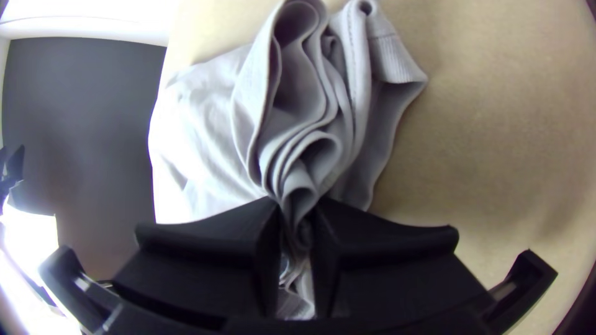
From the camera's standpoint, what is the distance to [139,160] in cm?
123.6

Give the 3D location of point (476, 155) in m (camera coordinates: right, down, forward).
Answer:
(0.071, 0.005, 0.062)

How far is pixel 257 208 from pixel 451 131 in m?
0.081

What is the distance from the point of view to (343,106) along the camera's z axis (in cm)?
8.4

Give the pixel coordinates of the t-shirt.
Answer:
(212, 136)

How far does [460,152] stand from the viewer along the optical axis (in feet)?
0.219

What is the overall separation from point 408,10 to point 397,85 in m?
0.040

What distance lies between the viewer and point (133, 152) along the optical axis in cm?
119.7

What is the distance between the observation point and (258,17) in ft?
0.486

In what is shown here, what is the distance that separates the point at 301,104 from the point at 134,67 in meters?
1.521

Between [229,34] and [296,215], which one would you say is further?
[229,34]

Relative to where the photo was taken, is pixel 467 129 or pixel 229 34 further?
pixel 229 34

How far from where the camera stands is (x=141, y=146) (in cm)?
123.3

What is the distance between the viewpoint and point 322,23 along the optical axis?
92 mm

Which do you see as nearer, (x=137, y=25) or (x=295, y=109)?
(x=295, y=109)

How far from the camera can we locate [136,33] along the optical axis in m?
0.734

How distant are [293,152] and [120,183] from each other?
1.691m

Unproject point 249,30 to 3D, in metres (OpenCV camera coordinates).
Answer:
(-0.039, -0.092, 0.155)
